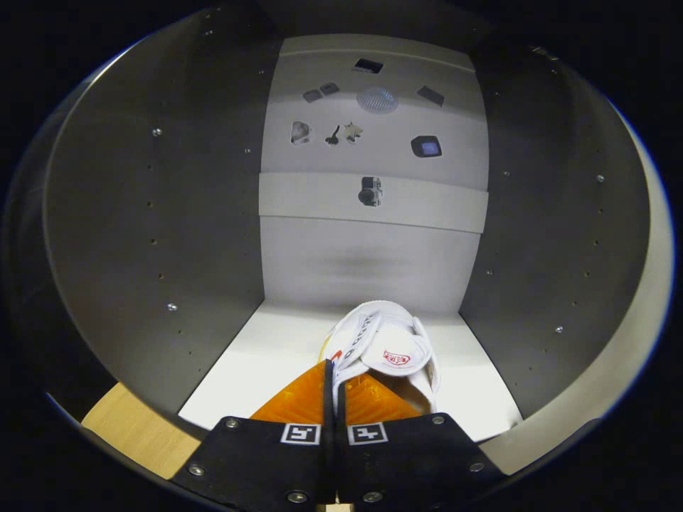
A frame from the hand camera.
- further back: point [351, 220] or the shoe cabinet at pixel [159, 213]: point [351, 220]
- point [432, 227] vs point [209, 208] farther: point [432, 227]
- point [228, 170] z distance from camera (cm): 22
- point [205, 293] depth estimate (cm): 20
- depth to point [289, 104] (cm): 27
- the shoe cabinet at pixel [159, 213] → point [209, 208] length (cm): 7
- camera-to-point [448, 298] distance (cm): 35
